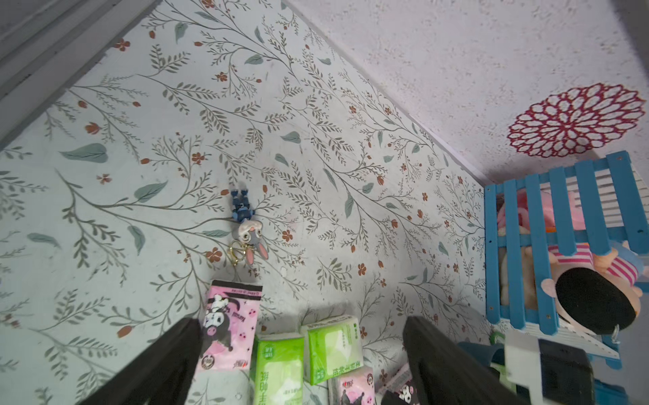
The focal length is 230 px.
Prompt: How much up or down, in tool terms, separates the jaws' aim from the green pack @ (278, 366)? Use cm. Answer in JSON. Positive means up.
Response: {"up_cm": -15.9}

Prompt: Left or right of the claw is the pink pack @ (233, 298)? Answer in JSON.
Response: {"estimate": "left"}

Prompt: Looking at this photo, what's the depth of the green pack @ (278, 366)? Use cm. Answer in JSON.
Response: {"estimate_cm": 23.2}

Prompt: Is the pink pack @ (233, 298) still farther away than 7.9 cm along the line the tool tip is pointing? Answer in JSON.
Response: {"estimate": true}

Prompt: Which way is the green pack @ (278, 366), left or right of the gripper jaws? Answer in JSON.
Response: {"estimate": "left"}

